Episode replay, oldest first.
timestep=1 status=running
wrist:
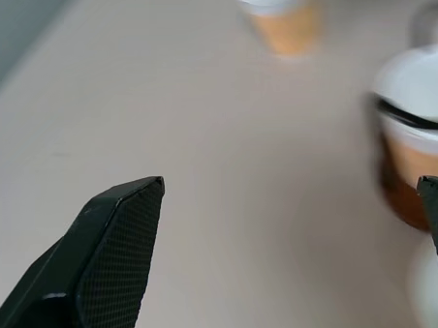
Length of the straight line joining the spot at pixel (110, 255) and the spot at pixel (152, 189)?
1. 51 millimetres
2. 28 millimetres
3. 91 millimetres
2. 28 millimetres
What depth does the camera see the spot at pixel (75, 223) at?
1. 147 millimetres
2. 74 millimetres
2. 74 millimetres
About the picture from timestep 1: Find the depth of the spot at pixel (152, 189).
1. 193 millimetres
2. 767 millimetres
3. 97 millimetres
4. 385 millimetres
3. 97 millimetres
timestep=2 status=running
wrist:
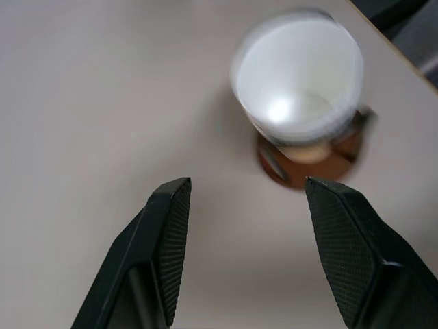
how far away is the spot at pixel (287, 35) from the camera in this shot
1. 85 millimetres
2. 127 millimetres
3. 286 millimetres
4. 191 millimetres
4. 191 millimetres
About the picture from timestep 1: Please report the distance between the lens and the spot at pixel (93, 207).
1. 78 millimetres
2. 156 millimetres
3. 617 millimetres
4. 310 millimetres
1. 78 millimetres
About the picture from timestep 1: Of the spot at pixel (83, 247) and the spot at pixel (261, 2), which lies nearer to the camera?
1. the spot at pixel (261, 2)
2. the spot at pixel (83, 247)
2. the spot at pixel (83, 247)
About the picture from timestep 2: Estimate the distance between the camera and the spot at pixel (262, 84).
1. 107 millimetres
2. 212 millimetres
2. 212 millimetres
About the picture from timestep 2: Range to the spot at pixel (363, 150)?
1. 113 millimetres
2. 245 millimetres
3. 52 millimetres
2. 245 millimetres
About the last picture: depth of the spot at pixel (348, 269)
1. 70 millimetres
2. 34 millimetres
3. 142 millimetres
1. 70 millimetres
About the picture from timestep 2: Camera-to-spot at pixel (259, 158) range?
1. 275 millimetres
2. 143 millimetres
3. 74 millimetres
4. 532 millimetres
1. 275 millimetres
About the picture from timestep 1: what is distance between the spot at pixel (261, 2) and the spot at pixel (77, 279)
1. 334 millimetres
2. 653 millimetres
1. 334 millimetres
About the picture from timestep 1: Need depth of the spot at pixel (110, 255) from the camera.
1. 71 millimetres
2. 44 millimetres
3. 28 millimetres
1. 71 millimetres
